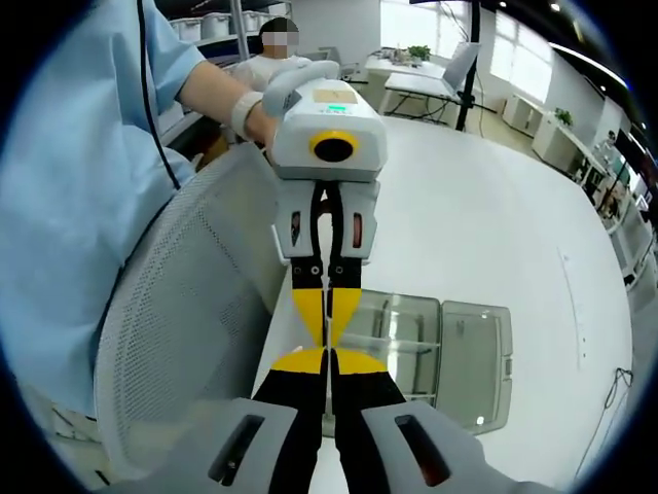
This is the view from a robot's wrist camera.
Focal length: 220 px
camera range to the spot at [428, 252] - 30.7 centimeters
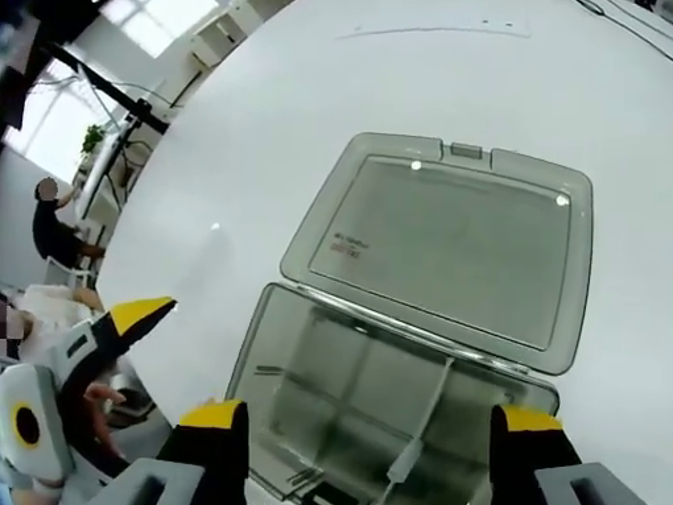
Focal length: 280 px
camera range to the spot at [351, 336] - 17.2 centimeters
